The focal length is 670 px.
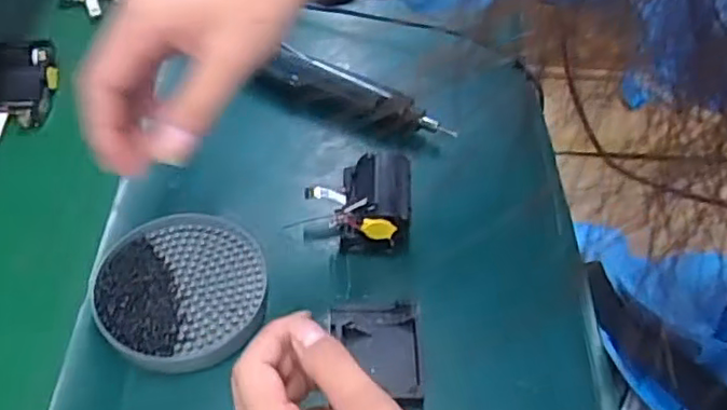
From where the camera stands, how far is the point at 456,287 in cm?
49.9

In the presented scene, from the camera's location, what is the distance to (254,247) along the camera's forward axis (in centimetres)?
48.7

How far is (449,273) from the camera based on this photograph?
1.646 ft

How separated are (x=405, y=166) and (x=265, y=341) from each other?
21.6 centimetres

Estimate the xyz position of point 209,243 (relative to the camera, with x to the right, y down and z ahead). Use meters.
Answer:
(-0.112, 0.028, 0.486)

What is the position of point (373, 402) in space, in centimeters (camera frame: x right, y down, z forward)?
(0.5, 9.0, 30.4)

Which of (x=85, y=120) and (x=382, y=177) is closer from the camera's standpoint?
(x=85, y=120)

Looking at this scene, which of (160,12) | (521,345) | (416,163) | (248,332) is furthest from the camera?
(416,163)

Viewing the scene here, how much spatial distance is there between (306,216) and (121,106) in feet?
0.63

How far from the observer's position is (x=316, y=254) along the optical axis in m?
0.50

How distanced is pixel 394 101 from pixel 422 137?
3.9 cm

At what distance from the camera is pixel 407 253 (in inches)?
19.79

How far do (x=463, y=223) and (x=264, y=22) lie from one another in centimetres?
24.3

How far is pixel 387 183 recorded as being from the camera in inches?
19.04

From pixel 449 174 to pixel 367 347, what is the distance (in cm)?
17.8

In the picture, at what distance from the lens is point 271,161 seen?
1.804 feet

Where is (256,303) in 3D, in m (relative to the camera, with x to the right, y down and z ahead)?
(-0.074, 0.068, 0.458)

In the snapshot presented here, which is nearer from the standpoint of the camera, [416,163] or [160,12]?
[160,12]

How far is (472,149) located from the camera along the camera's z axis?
22.64 inches

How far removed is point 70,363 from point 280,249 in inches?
6.25

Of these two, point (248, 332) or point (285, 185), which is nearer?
point (248, 332)

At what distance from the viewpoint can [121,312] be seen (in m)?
0.44

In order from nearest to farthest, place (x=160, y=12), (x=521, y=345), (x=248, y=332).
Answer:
(x=160, y=12) < (x=248, y=332) < (x=521, y=345)
